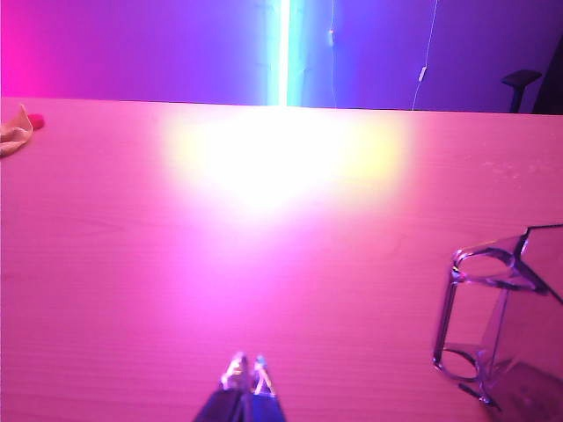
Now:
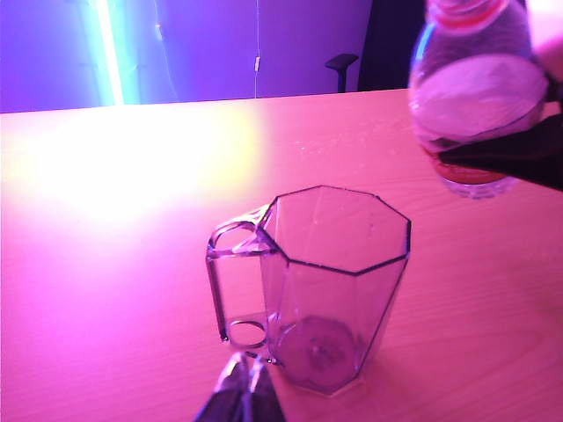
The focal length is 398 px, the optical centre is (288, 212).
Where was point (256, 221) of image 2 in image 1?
[511, 253]
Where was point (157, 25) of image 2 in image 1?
[331, 30]
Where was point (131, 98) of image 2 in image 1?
[293, 101]
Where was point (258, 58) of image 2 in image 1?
[424, 68]
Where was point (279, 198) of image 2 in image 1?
[532, 229]
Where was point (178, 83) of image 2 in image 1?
[339, 89]
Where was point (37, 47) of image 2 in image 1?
[224, 46]
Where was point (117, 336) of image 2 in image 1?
[314, 329]
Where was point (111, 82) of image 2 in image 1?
[279, 83]
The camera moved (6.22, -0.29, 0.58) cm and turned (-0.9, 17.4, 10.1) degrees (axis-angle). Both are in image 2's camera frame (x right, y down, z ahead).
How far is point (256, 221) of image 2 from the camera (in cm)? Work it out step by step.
Same point in image 1: (511, 253)
Lens distortion: small
With the camera's turn undone = (511, 253) rotated by (0.9, -17.4, -10.1) degrees = (375, 217)
Disparity in x = 375 - 256 = 119 px
Pixels from centre = 375 - 288 = 87 px
Depth = (focal length × move right - pixels from centre × move ahead) / disparity = (398 × 6.22 - 87 × 0.58) / 119 = (2475.56 - 50.46) / 119 = 2425.1 / 119 = 20.4 cm
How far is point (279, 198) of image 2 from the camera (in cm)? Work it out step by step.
Same point in image 1: (532, 229)
Lens distortion: small
With the camera's turn undone = (532, 229) rotated by (0.9, -17.4, -10.1) degrees = (387, 193)
Disparity in x = 387 - 279 = 108 px
Pixels from centre = 387 - 288 = 99 px
Depth = (focal length × move right - pixels from centre × move ahead) / disparity = (398 × 6.22 - 99 × 0.58) / 108 = (2475.56 - 57.42) / 108 = 2418.14 / 108 = 22.4 cm
